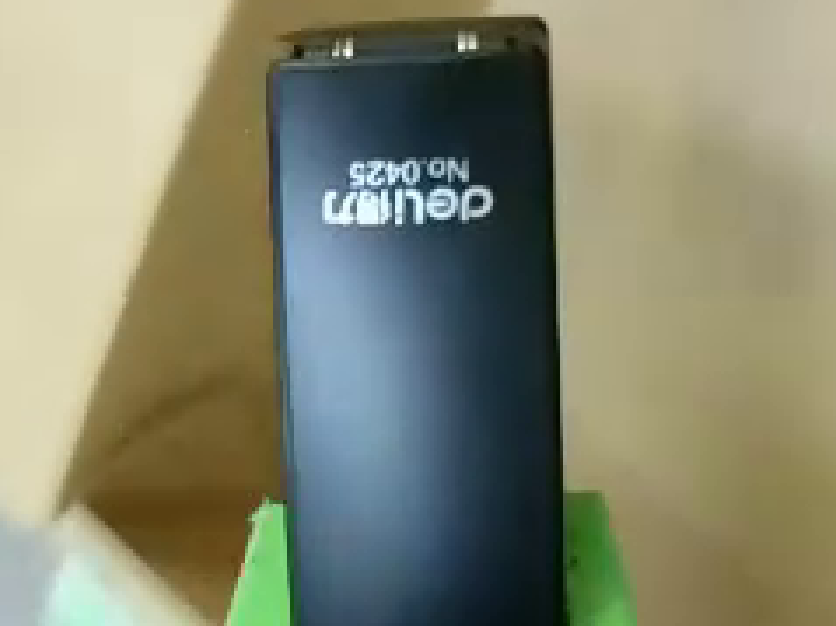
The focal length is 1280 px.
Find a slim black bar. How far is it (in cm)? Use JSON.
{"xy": [407, 127], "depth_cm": 13.0}
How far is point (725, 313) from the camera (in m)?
0.27
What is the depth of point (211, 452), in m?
0.31
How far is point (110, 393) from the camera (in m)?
0.28
